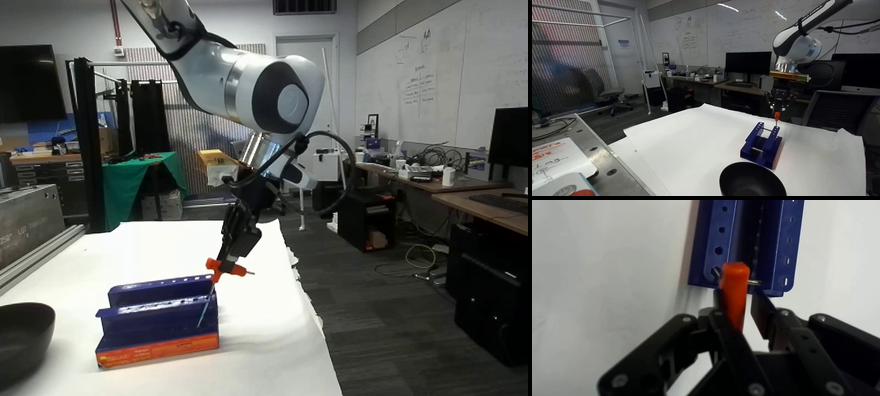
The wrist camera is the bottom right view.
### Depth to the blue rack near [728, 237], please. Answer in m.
0.22

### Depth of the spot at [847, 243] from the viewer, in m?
0.31

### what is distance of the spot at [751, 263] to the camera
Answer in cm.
26

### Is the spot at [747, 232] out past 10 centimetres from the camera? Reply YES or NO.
YES

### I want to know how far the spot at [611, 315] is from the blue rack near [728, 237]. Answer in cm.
16

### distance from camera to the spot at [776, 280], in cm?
23

